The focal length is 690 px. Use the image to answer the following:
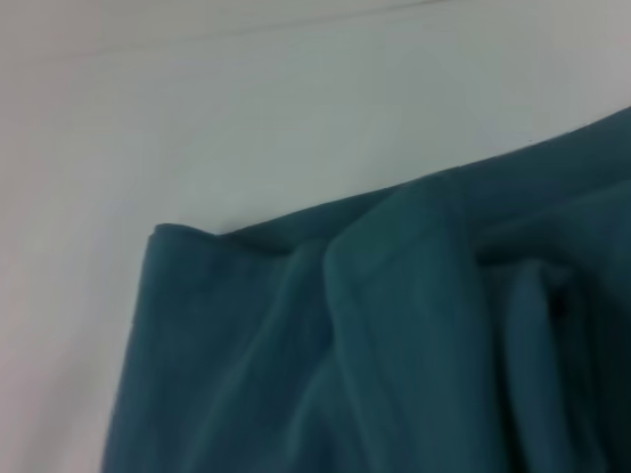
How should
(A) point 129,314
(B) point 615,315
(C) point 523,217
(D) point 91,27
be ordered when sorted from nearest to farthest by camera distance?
(B) point 615,315, (C) point 523,217, (A) point 129,314, (D) point 91,27

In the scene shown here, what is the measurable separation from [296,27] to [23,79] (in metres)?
0.287

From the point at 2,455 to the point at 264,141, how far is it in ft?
0.740

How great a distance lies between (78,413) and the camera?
1.211 feet

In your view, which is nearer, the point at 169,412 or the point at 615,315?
the point at 615,315

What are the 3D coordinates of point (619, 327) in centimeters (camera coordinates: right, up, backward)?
(10.6, -3.2, -24.2)

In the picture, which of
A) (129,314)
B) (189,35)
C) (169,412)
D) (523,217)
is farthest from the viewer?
(189,35)

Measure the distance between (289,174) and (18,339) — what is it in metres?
0.202

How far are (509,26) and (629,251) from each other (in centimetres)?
13.2

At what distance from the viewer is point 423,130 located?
32.8 cm

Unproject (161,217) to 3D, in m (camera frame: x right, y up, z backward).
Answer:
(-0.090, 0.011, -0.405)

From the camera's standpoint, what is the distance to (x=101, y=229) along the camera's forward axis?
0.430m

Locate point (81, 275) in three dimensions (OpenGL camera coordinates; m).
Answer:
(-0.141, -0.023, -0.420)

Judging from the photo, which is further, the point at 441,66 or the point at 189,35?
the point at 189,35

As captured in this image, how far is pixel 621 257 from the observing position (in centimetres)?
25.1

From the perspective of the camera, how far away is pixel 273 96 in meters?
0.398

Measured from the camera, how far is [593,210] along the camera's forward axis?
0.263m

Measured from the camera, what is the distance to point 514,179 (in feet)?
0.952

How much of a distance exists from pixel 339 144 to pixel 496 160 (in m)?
0.087

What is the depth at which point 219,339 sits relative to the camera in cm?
33.0

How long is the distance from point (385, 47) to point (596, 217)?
0.514 feet

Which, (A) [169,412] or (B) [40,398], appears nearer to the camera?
(A) [169,412]

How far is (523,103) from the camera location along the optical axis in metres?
0.305
